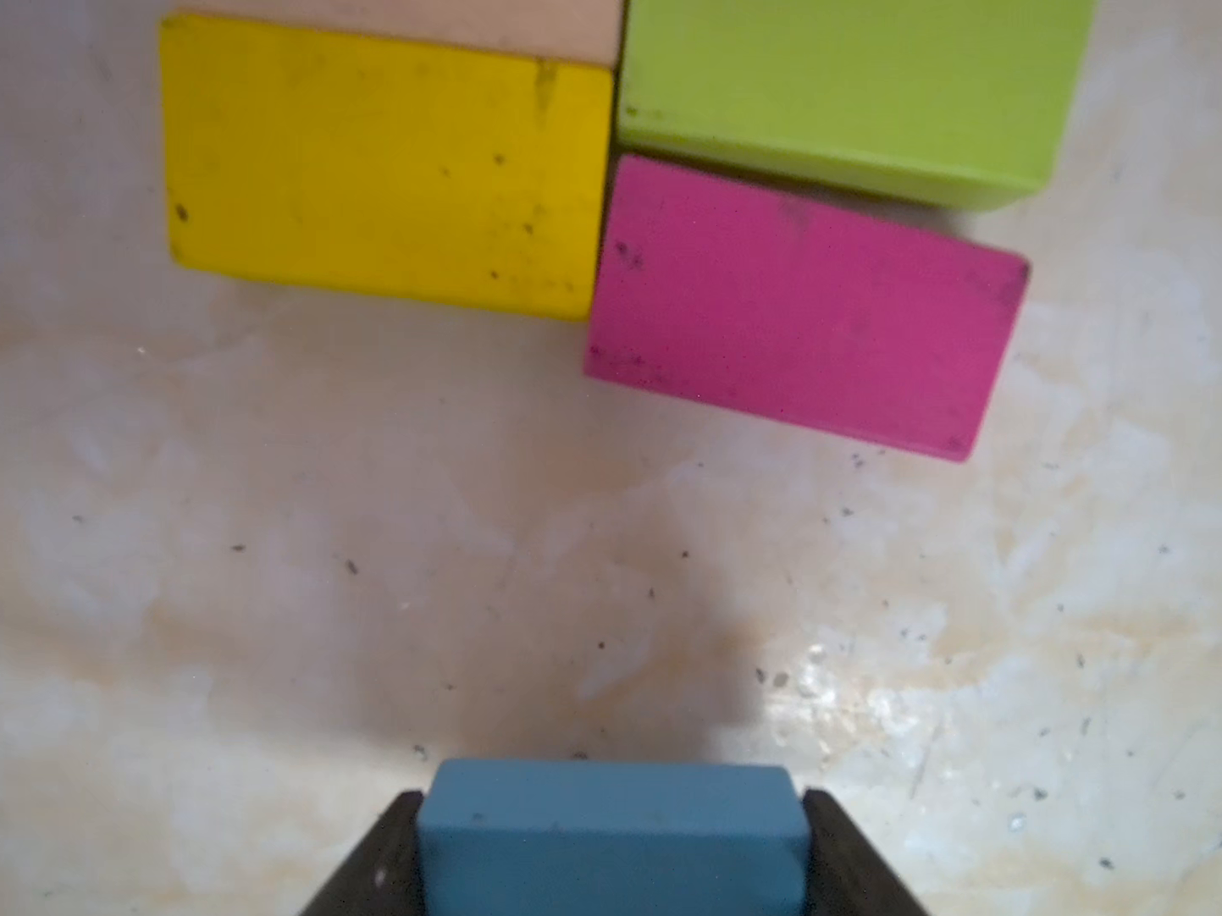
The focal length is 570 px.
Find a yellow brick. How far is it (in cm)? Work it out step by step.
Position in the image: (389, 167)
Edges: (165, 139), (602, 193)
Apparent span = sqrt((602 - 165)^2 + (193 - 139)^2) = 440 px
Actual span: about 5.9 cm
Distance from the camera = focal length * actual span / apparent span = 570 * 5.9 / 440 = 7.6 cm
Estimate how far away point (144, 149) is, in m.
0.091
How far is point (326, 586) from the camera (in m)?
0.106
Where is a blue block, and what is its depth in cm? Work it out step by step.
Position in the image: (592, 869)
Edges: (422, 870), (805, 874)
Apparent span = sqrt((805 - 422)^2 + (874 - 870)^2) = 383 px
Actual span: about 5.6 cm
Distance from the camera = focal length * actual span / apparent span = 570 * 5.6 / 383 = 8.3 cm
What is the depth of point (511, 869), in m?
0.084
